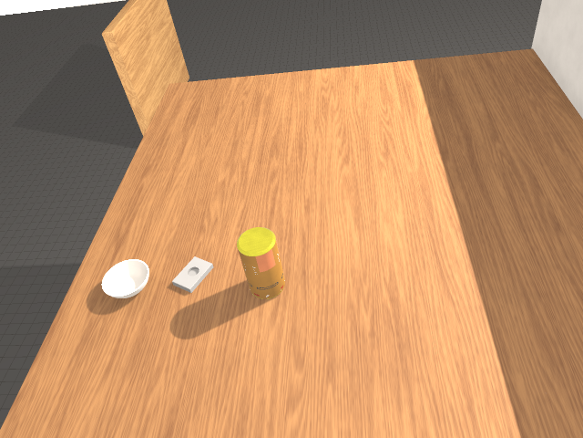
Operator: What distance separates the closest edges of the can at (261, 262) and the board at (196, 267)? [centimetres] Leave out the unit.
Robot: 8.9
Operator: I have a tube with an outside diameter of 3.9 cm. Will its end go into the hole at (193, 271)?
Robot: No.
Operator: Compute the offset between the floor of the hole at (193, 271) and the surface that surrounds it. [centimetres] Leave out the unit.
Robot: 0.6
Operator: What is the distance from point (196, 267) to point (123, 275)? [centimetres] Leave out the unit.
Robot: 14.5
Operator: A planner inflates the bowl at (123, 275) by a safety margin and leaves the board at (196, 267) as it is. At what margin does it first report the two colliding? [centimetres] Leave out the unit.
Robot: 4.4
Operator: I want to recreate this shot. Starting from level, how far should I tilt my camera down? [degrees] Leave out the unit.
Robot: 43
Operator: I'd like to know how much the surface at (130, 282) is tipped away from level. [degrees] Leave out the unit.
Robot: 1
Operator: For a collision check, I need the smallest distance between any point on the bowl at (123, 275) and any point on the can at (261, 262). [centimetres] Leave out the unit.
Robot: 18.9
